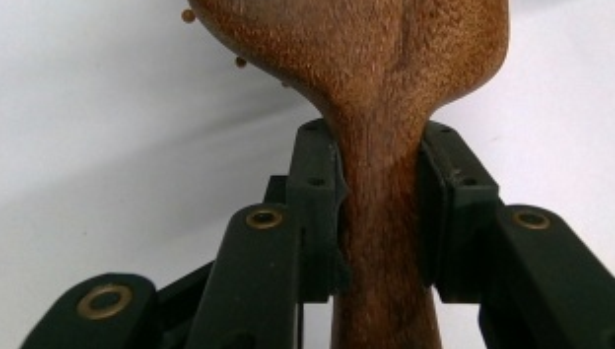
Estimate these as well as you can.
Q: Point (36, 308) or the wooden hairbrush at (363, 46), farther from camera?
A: point (36, 308)
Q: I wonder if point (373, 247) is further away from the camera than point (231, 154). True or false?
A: false
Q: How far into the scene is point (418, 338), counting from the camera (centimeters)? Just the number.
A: 8.4
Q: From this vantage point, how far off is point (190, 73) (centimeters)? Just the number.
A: 16.2
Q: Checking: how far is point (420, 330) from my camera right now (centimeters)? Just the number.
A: 8.4
